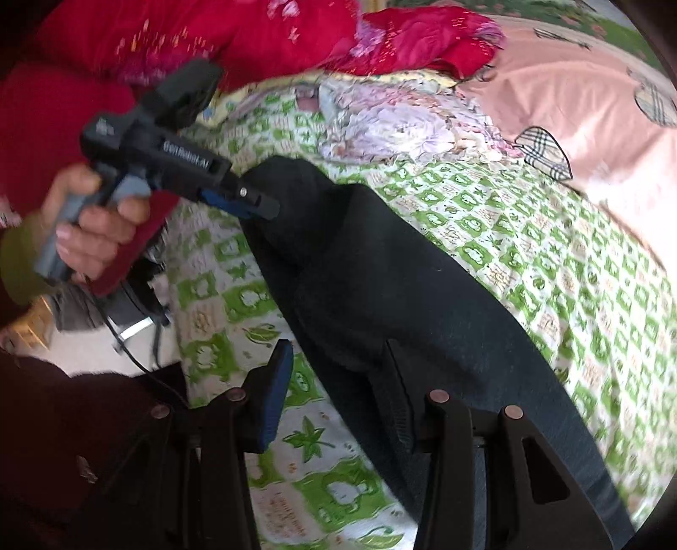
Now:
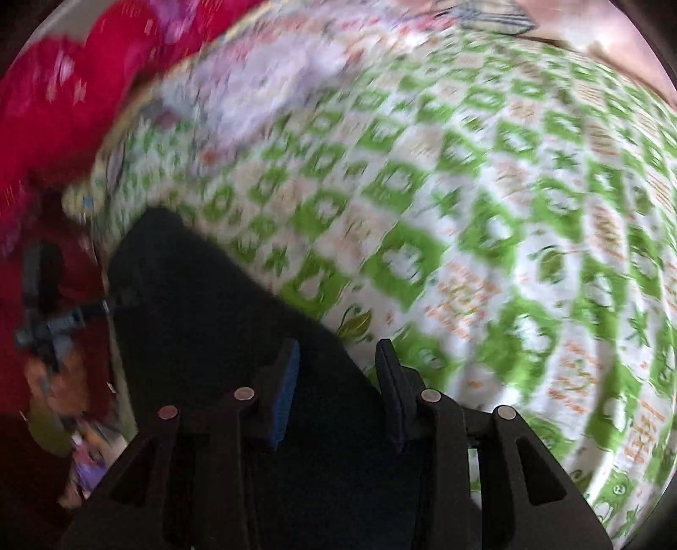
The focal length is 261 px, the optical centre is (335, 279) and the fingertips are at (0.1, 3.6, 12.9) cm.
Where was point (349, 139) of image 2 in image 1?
[447, 194]
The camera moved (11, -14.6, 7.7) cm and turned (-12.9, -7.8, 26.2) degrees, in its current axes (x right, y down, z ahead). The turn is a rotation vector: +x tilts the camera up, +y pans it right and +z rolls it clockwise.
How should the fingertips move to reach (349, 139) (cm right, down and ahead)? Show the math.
Match in image 1: (447, 194)
Lens distortion: too large to triangulate
Depth by eye ≈ 21.5 cm
Right of the camera ≈ 1.3 cm
Down from the camera ≈ -12.9 cm
From the fingertips = (right, down, depth) − fingertips = (1.3, -12.9, 21.5) − (0.1, 3.6, 12.9) = (1.2, -16.5, 8.6) cm
Would the fingertips close on that exact spot? no
